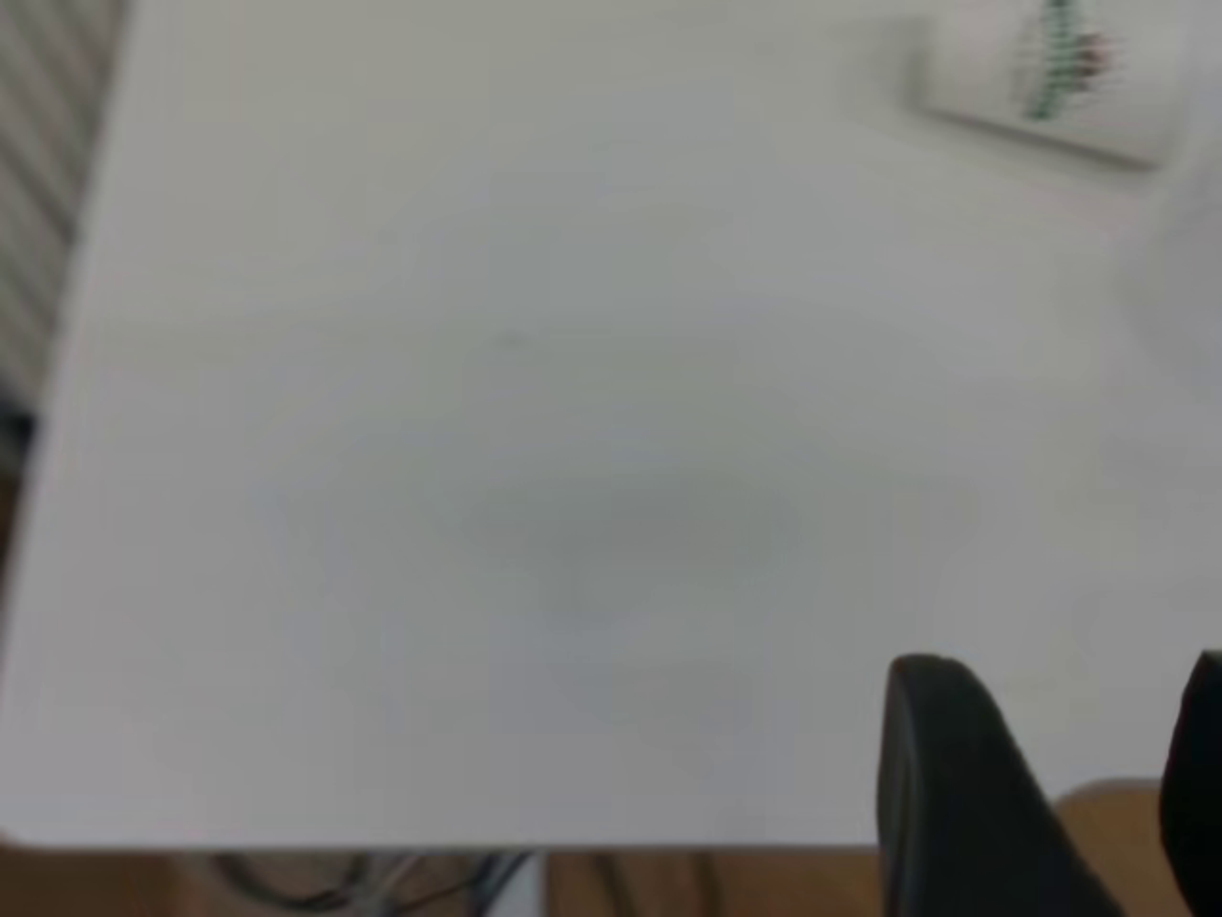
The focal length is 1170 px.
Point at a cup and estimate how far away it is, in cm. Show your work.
Location: (1051, 77)
Edges: (921, 84), (1182, 84)
Span in the image = 1182 - 921 = 261 px
Real span ≈ 13.0 cm
Depth = focal length · real span / span in the image = 1170 · 13.0 / 261 = 58.3 cm
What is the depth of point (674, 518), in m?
0.520
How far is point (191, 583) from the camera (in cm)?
51.5
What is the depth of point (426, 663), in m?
0.496
